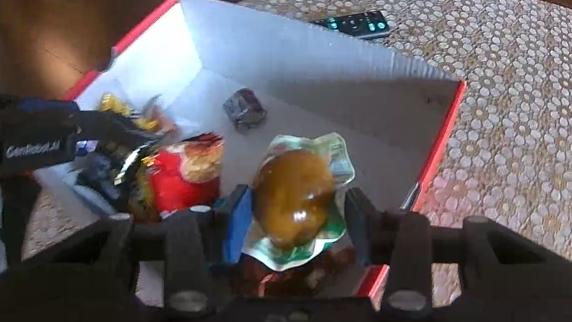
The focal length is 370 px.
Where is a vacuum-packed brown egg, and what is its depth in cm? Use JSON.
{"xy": [292, 190], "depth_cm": 14.0}
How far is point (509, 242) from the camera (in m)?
0.075
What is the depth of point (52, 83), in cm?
126.7
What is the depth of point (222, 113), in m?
0.374
